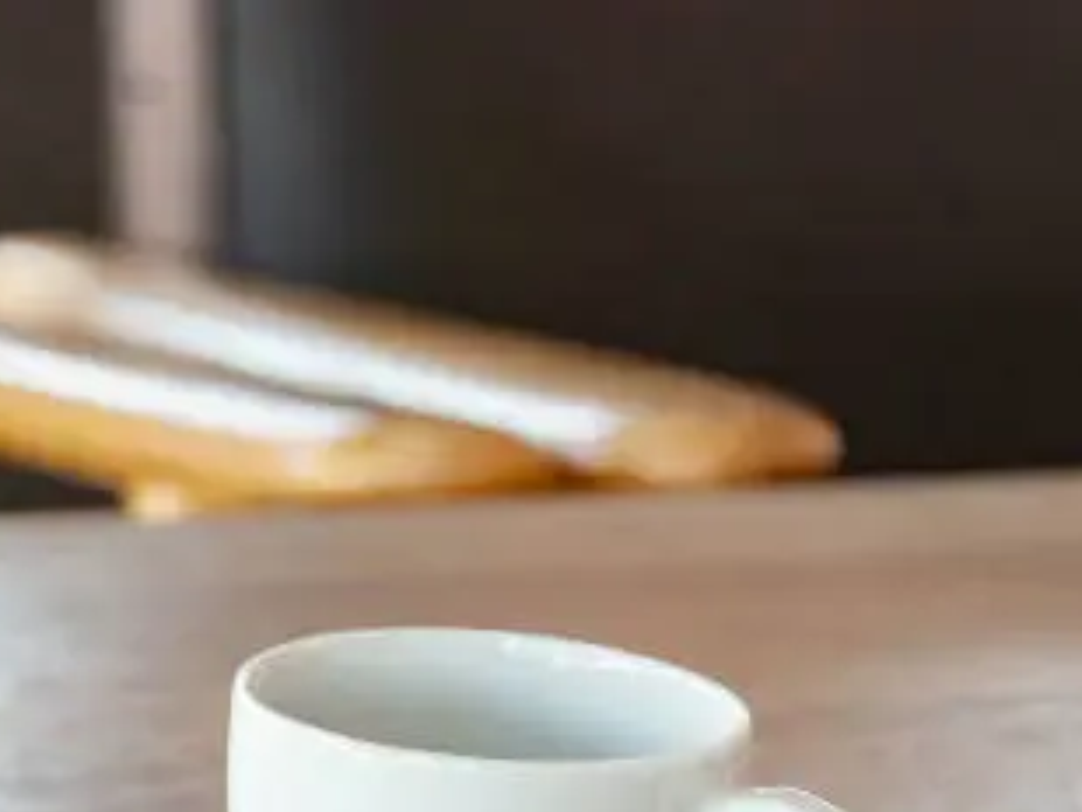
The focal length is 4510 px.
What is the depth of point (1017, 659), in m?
1.057
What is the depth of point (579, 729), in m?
0.738
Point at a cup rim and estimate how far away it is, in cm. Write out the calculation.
Pixel: (488, 761)
Edges: (236, 677), (751, 726)
Apparent size = sqrt((751 - 236)**2 + (726 - 677)**2) = 517 px
Physical size ~ 8.1 cm
Depth = focal length * physical size / apparent size = 4510 * 8.1 / 517 = 70.7 cm
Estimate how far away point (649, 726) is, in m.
0.732
